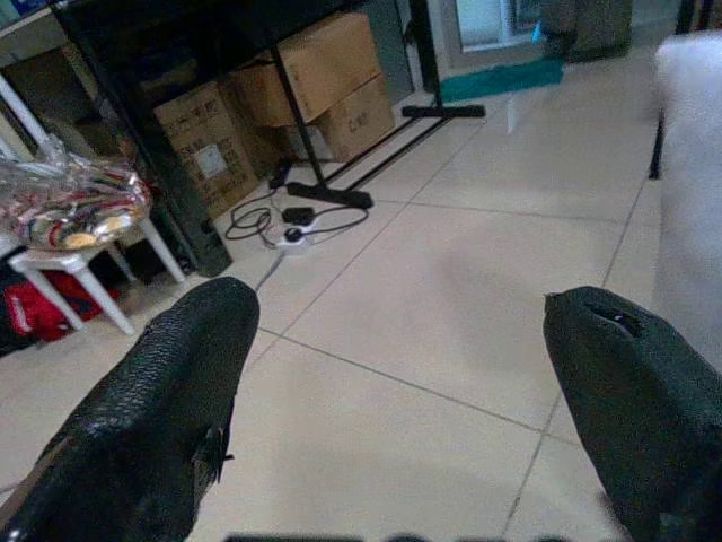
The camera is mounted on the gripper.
Question: What depth would a depth sensor at the camera report for the point at <613, 409>?
(1) 7.8 cm
(2) 4.1 cm
Answer: 1

Question: How far does the point at <19, 332> lie from the point of view of this shot?
(1) 52.9 cm
(2) 111.7 cm
(3) 25.0 cm
(4) 236.0 cm
Answer: 2

Question: What is the distance between the camera and the point at <37, 143>?
(1) 69.3 cm
(2) 370.6 cm
(3) 212.0 cm
(4) 121.2 cm
Answer: 4

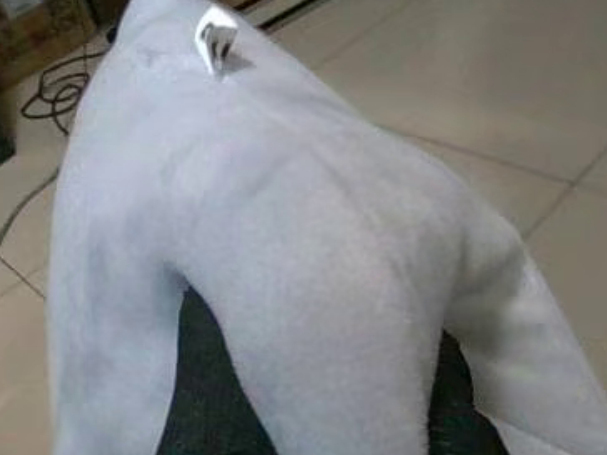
Question: What depth would a depth sensor at the camera report for the point at <12, 10>?
(1) 138.0 cm
(2) 453.4 cm
(3) 76.1 cm
(4) 250.1 cm
Answer: 1

Question: How far does the point at <147, 254> lie from the point of view of this shot?
(1) 9.4 cm
(2) 6.4 cm
Answer: 1

Question: What is the distance between the camera and the point at <359, 379>?
(1) 5.8 cm
(2) 2.9 cm
(3) 11.7 cm
Answer: 1

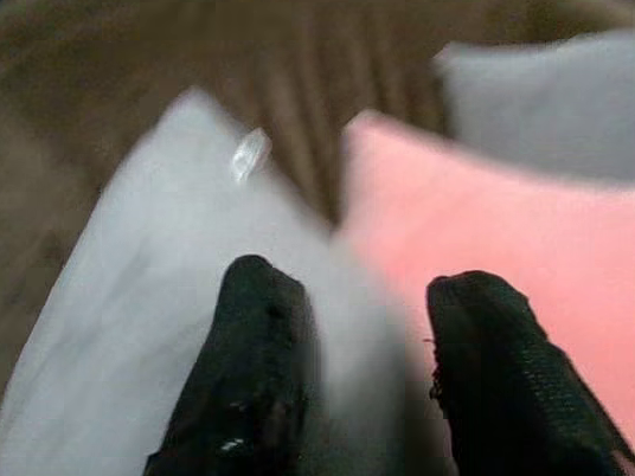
Question: What depth would a depth sensor at the camera report for the point at <379, 425>?
(1) 16.3 cm
(2) 8.6 cm
(3) 30.8 cm
Answer: 2

Question: How far does the point at <376, 433> lie from the point of view of this shot?
(1) 3.0 cm
(2) 14.4 cm
(3) 8.5 cm
(4) 5.0 cm
Answer: 3

Question: What is the distance between the camera and the point at <5, 78>?
(1) 51.5 cm
(2) 34.4 cm
Answer: 2

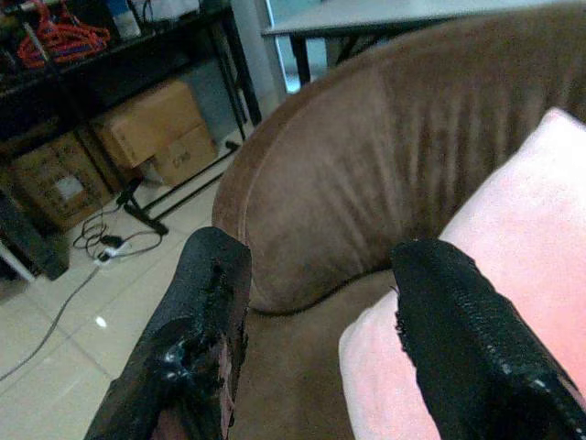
Question: What depth would a depth sensor at the camera report for the point at <49, 399>?
(1) 103.0 cm
(2) 56.3 cm
Answer: 1

Question: How far does the point at <481, 279> lie from the point of view of this shot?
(1) 7.1 cm
(2) 15.1 cm
Answer: 1

Question: What is the distance between the camera and the point at <310, 323>?
(1) 56.3 cm
(2) 35.4 cm
Answer: 1

